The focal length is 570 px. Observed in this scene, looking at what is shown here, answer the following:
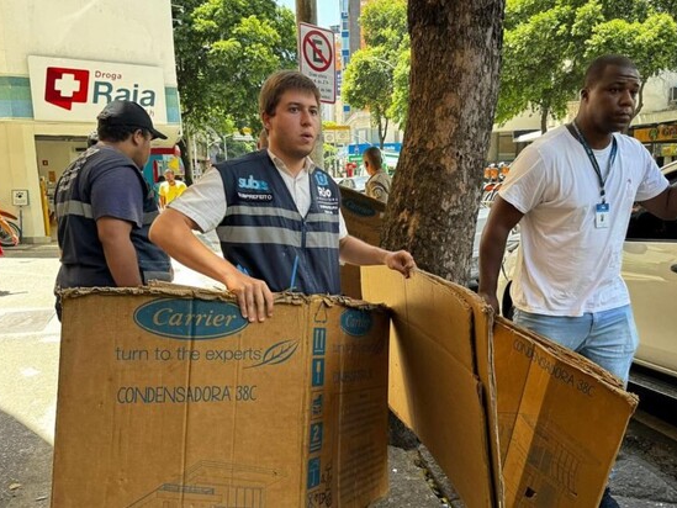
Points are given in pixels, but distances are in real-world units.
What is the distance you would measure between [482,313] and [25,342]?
17.5 ft

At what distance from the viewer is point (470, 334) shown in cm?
139

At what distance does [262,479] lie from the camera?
1.54 metres

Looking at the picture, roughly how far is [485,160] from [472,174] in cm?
12

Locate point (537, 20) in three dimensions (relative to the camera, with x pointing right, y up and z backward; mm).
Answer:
(5670, 6674, -16453)

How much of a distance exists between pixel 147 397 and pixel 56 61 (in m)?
11.9

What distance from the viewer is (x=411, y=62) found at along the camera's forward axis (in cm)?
299

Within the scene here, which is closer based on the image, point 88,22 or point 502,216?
point 502,216

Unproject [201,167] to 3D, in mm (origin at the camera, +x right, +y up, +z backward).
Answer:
(-11443, 7265, -48002)

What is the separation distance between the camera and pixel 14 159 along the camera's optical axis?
481 inches

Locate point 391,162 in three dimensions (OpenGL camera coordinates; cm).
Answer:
(286, 495, -3103)

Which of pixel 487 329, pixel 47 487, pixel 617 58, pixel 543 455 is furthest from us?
pixel 47 487

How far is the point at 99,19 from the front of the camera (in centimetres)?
1190

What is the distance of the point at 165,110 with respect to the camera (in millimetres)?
12831

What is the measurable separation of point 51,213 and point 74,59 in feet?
14.1

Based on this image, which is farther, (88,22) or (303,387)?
(88,22)

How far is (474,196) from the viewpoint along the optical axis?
2.93 meters

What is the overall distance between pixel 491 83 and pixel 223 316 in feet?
6.60

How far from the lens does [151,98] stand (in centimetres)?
1246

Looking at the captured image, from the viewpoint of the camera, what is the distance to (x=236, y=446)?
150cm

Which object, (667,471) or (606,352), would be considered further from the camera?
(667,471)

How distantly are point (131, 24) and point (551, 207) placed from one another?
12341 millimetres

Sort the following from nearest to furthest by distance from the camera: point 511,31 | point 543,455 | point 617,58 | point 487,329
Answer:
point 487,329
point 543,455
point 617,58
point 511,31
